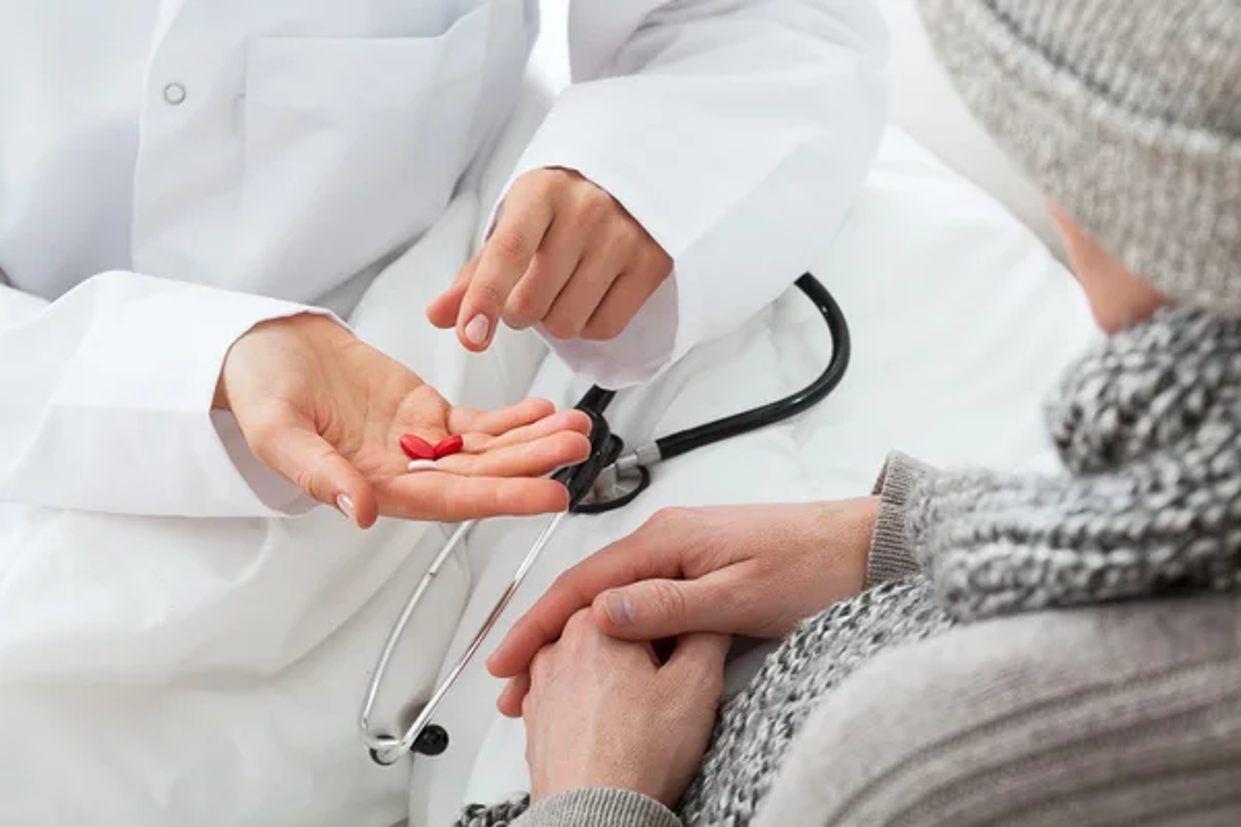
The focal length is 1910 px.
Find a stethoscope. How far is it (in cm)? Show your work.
Position in the image: (592, 497)
Endpoints: (360, 720), (832, 302)
Span in the image = √((832 - 360)² + (720 - 302)²) = 630 px
Physical span ≈ 30.0 cm
Distance from the camera = focal length × physical span / span in the image = 1910 × 30.0 / 630 = 91.0 cm
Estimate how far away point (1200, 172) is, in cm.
52.5
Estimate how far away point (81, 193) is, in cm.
94.3
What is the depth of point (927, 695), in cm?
58.0
